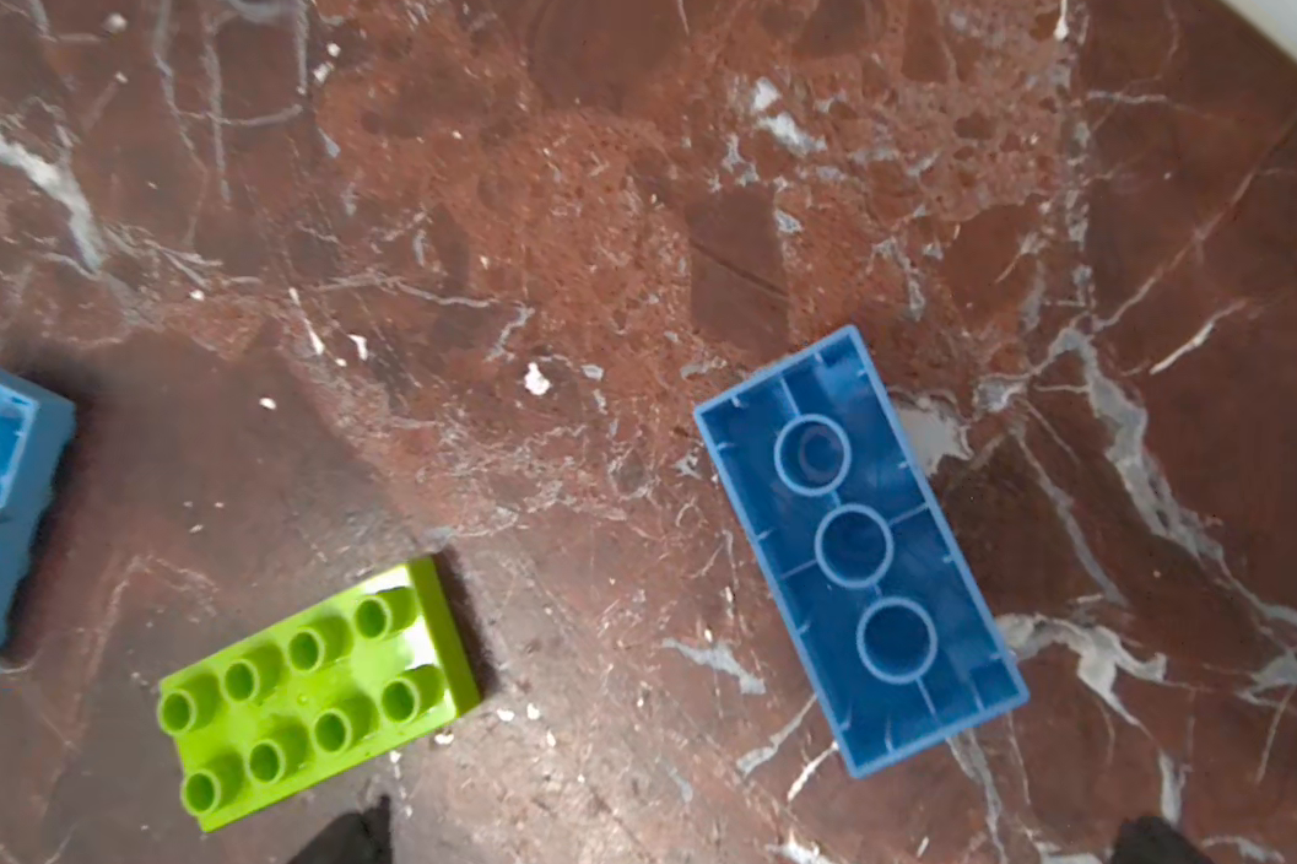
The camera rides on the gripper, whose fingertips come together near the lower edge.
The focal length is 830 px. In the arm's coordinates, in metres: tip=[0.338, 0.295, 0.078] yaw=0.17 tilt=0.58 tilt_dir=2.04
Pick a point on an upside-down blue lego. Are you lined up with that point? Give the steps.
Upside-down blue lego: pixel (860, 549)
Spot straight below the gripper: (794, 686)
Gap right in the picture ≈ 0.014 m
Gap up in the picture ≈ 0.027 m
Picture right, in the arm's axes = (cos(yaw), sin(yaw)) = (cos(0.17), sin(0.17)) = (0.986, 0.169)
Picture up, in the arm's axes = (-sin(yaw), cos(yaw)) = (-0.169, 0.986)
Move = gap right × picture right + gap up × picture up = 0.014 × (0.986, 0.169) + 0.027 × (-0.169, 0.986) = (0.009, 0.029) m
Target = tip + move = (0.338, 0.295) + (0.009, 0.029) = (0.347, 0.324) m
Distance to move = √(0.009² + 0.029²) = 0.030 m
Lined up (within 0.02 m)? 0.030 ≥ 0.02, so no
